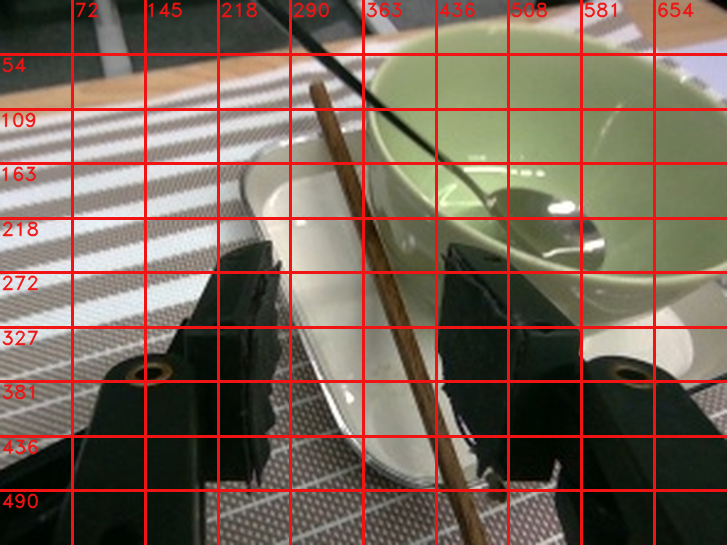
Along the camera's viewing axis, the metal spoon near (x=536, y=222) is 0.210 m out.
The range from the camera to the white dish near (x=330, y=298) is 0.197 m.
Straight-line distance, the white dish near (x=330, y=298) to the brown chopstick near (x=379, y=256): 0.028 m.
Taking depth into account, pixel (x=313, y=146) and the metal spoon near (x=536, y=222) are 0.096 m apart.
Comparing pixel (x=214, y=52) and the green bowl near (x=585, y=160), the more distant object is pixel (x=214, y=52).
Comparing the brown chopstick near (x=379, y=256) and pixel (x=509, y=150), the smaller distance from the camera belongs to the brown chopstick near (x=379, y=256).
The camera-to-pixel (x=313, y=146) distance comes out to 0.230 m.
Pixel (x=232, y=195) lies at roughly 0.226 m from the camera.
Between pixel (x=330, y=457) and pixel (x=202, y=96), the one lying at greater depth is pixel (x=202, y=96).
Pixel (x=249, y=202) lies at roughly 0.201 m from the camera.
